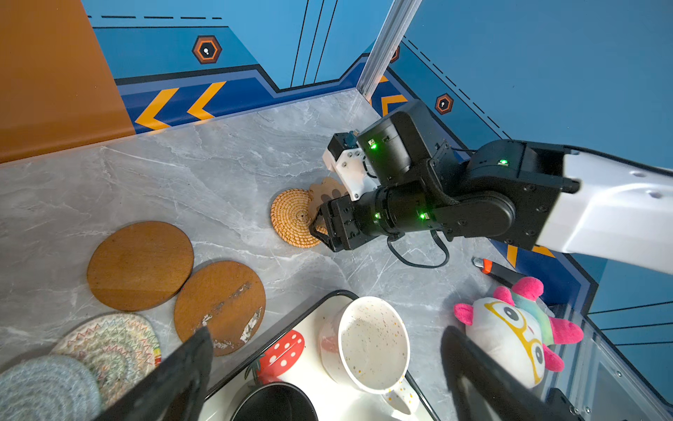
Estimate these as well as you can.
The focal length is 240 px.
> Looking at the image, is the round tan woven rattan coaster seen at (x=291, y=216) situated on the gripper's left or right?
Aligning the TCP with the round tan woven rattan coaster seen at (x=291, y=216) requires a shift to the left.
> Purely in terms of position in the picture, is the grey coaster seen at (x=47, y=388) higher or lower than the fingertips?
The grey coaster seen at (x=47, y=388) is lower in the picture.
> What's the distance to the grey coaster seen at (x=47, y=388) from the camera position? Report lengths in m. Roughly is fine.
Measured from the camera, the grey coaster seen at (x=47, y=388) is 0.23 m away.
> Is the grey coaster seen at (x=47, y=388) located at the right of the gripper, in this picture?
no
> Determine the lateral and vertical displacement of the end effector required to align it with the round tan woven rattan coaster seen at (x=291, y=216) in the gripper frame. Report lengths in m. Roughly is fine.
The sideways and vertical offset from the gripper's axis to the round tan woven rattan coaster seen at (x=291, y=216) is 0.06 m left and 0.11 m down.
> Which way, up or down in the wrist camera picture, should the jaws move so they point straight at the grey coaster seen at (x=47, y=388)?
Aiming the end effector at the grey coaster seen at (x=47, y=388) requires, in the camera image, a move down.
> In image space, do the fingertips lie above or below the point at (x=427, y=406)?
In the picture, the fingertips are above the point at (x=427, y=406).
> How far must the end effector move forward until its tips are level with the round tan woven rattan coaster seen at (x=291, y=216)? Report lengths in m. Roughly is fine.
Depth-wise, along the approach, the round tan woven rattan coaster seen at (x=291, y=216) lies in front of the fingers by 0.30 m.
